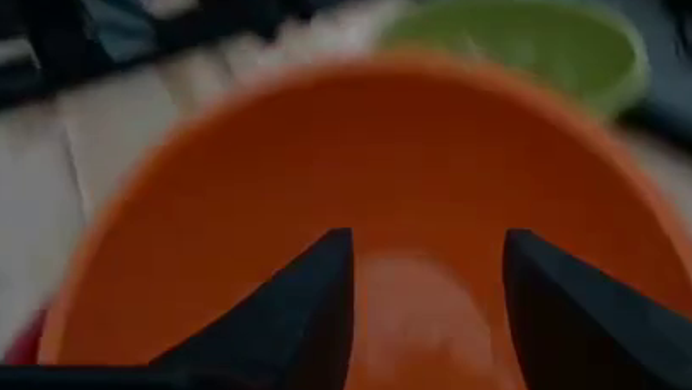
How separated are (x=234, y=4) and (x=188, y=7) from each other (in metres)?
0.381

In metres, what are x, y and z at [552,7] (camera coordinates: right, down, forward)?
(0.163, -0.147, 0.419)

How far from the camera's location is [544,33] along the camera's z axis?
42.7 cm

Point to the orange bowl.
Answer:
[385, 187]

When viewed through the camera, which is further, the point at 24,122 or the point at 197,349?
the point at 24,122

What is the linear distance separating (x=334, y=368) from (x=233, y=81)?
1.567 feet

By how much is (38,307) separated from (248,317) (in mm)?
336

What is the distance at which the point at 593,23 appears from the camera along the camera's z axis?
0.392 meters

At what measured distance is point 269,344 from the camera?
6.4 cm

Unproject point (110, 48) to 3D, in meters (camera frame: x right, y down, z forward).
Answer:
(-0.240, -0.150, 0.565)

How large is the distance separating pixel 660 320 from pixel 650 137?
388 millimetres

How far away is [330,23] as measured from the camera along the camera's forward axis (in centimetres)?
60.7

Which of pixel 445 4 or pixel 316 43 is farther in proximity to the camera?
pixel 316 43

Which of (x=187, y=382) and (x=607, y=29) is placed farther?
(x=607, y=29)

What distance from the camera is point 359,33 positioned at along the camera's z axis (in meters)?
0.582

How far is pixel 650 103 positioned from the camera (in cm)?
40.9

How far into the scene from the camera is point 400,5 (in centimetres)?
62.4

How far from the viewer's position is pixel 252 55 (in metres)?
0.567
